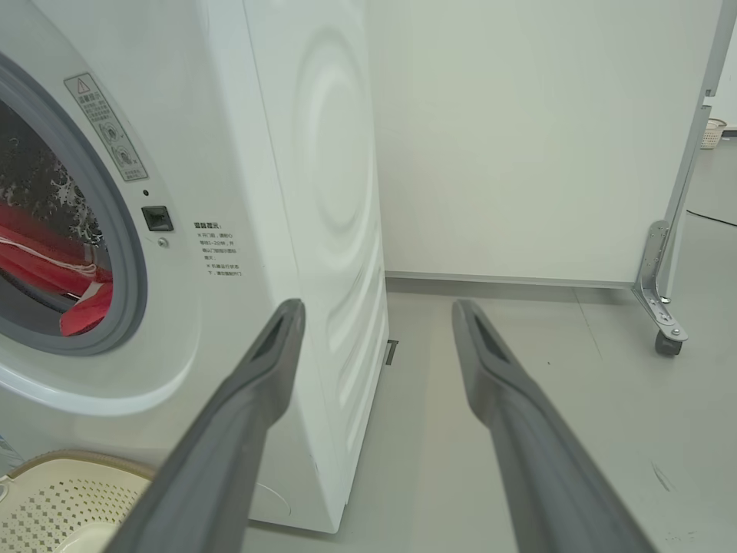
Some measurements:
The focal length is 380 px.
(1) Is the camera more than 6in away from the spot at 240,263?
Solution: yep
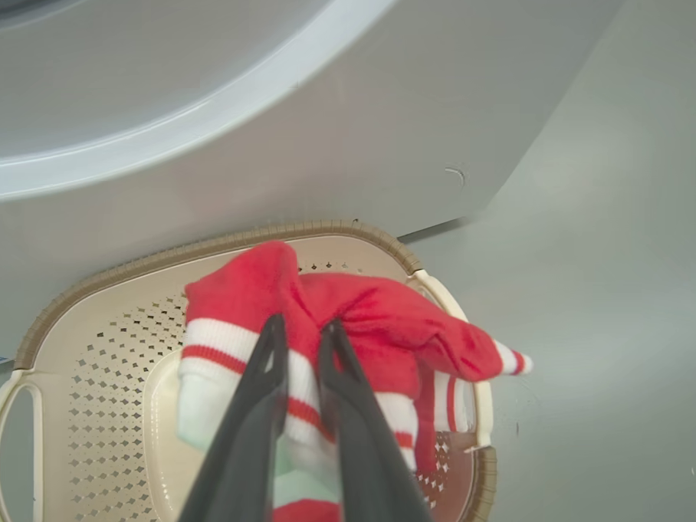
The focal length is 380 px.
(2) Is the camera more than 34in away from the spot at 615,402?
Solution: nope
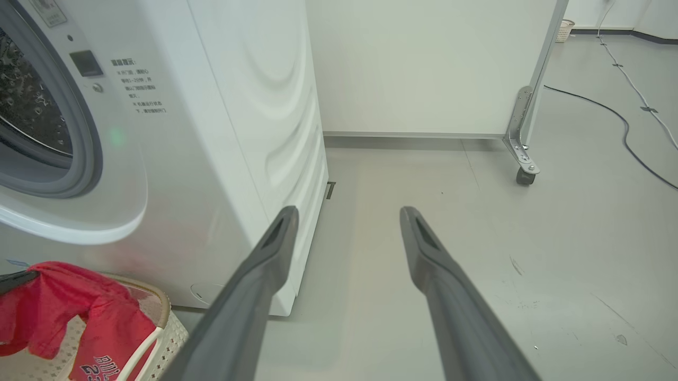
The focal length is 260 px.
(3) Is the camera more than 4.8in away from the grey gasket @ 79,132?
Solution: yep
